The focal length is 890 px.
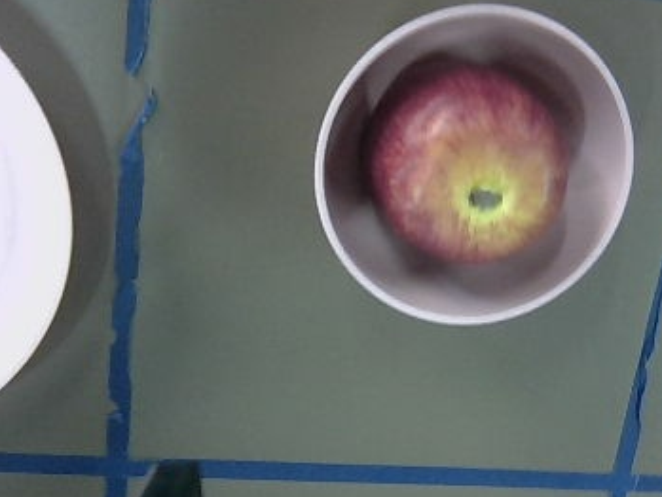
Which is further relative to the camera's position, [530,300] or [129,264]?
[129,264]

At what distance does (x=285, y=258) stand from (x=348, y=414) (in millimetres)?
80

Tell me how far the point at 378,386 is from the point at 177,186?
126 millimetres

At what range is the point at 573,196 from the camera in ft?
1.166

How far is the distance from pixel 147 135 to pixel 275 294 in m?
0.085

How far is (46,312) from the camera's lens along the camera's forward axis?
35.0 centimetres

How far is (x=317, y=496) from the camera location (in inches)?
16.32

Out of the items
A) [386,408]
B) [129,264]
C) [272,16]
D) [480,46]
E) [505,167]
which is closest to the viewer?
[505,167]

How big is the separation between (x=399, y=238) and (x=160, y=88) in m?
0.110

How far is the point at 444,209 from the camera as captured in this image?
1.018ft

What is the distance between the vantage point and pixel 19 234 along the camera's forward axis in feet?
1.167

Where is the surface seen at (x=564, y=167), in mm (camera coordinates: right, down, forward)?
(83, -29, 313)

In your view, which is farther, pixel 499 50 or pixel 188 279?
pixel 188 279

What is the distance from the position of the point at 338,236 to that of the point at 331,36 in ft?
0.284

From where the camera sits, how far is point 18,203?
13.90 inches

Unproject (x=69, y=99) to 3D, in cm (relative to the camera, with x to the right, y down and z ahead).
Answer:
(-10.0, -5.7, 35.3)

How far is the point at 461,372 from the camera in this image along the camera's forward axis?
403mm

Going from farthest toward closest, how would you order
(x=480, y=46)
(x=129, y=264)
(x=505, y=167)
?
1. (x=129, y=264)
2. (x=480, y=46)
3. (x=505, y=167)

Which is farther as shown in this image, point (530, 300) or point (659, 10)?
point (659, 10)

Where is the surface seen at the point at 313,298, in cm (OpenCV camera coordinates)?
(-0.7, 2.2, 38.7)

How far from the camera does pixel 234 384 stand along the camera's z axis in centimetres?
39.4

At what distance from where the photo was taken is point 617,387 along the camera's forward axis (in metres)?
0.413

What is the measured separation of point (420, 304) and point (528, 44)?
10.4 centimetres
